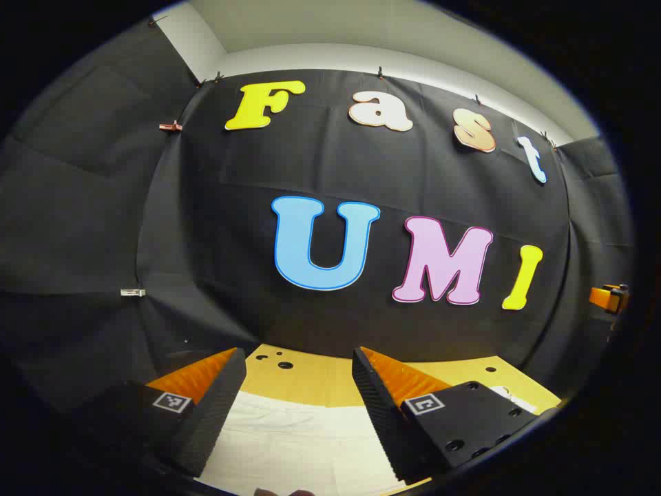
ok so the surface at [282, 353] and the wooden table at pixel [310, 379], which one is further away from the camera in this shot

The surface at [282, 353]

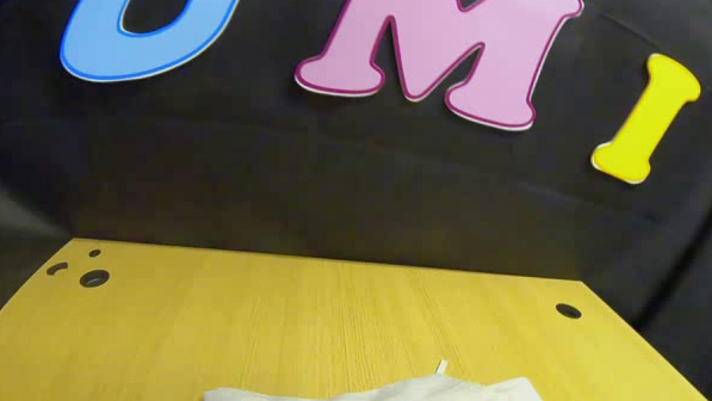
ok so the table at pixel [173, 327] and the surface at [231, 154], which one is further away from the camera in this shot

The surface at [231, 154]

